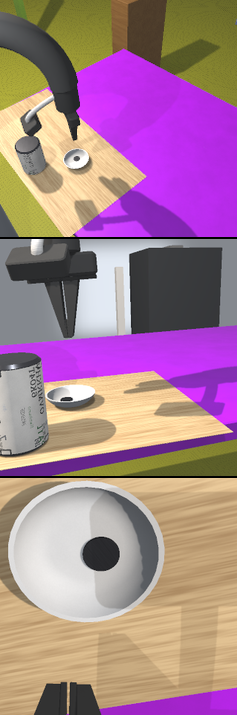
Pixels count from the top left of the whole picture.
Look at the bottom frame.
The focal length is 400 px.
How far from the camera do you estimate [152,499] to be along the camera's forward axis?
0.703 feet

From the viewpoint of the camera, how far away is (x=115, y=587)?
233mm

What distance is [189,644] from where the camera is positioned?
0.267 meters

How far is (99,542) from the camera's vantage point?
0.219 metres

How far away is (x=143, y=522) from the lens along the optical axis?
8.19 inches

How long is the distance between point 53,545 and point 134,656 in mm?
97

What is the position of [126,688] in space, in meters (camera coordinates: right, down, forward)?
(0.006, 0.065, 0.286)

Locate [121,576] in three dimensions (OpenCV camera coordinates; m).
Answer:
(0.002, -0.012, 0.232)

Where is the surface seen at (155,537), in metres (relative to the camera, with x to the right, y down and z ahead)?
(0.019, -0.030, 0.208)

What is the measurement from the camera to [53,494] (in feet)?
0.632

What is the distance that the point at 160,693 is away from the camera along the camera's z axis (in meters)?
0.289

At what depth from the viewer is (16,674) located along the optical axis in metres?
0.275

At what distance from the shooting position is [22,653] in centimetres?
26.5
